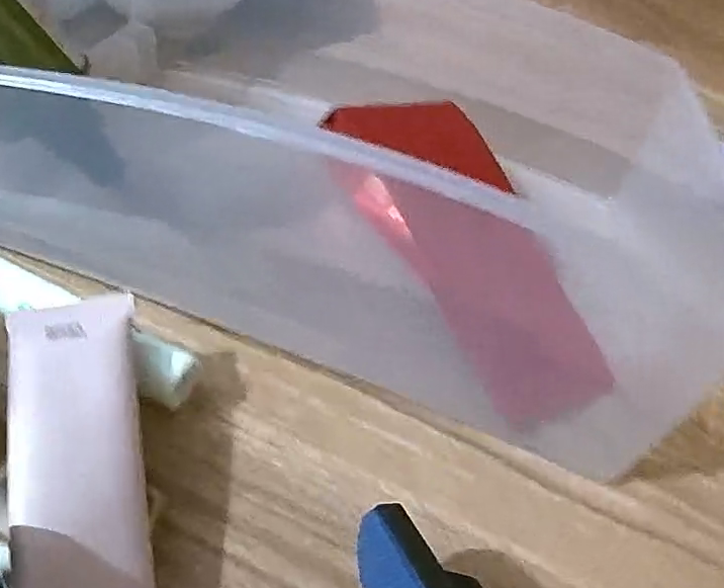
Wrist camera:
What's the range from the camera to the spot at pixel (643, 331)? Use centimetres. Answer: That's 13.0 centimetres.
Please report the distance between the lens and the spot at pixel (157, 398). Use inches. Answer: 6.0 inches or so.
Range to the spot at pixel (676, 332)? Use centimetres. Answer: Depth: 12.7 centimetres.
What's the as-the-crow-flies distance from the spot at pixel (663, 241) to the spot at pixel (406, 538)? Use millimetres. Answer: Best guess: 155 millimetres.
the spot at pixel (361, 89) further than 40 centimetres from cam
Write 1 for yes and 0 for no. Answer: 0
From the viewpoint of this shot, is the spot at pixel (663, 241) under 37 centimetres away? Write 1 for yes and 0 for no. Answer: 1
